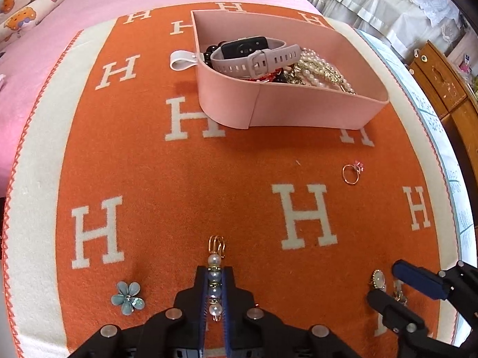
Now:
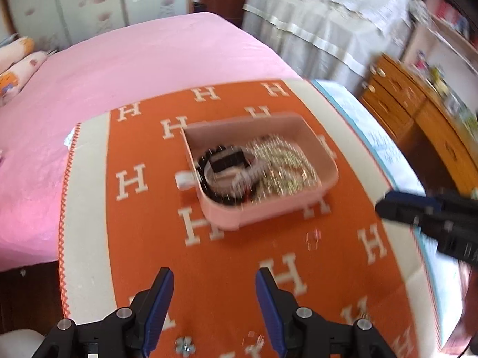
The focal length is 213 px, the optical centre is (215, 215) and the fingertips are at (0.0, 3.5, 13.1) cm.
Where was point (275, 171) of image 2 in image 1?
[306, 80]
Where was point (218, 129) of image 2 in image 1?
[238, 20]
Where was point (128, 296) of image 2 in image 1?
[72, 208]
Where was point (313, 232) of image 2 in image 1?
[352, 163]
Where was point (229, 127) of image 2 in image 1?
[251, 20]
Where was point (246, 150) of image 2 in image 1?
[272, 39]
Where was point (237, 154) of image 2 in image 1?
[258, 40]
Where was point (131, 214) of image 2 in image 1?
[106, 103]
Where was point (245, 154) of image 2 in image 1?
[269, 42]
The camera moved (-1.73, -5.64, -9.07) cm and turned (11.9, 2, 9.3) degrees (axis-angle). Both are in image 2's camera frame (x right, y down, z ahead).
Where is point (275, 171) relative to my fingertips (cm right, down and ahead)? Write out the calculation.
In image 1: (306, 80)
Lens distortion: too large to triangulate
Estimated depth ≈ 29.9 cm
Right of the camera ≈ 8.8 cm
Down from the camera ≈ -6.5 cm
Offset = (right, down, depth) - fingertips = (8.8, -6.5, 29.9) - (0.0, 3.5, 13.1) = (8.8, -10.0, 16.8) cm
Would the fingertips close on that exact spot? no
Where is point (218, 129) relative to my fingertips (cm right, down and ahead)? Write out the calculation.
In image 1: (238, 20)
Lens distortion: too large to triangulate
Estimated depth ≈ 29.7 cm
Right of the camera ≈ 0.4 cm
Down from the camera ≈ -12.7 cm
Offset = (right, down, depth) - fingertips = (0.4, -12.7, 29.7) - (0.0, 3.5, 13.1) = (0.4, -16.2, 16.6) cm
Would the fingertips close on that exact spot? no
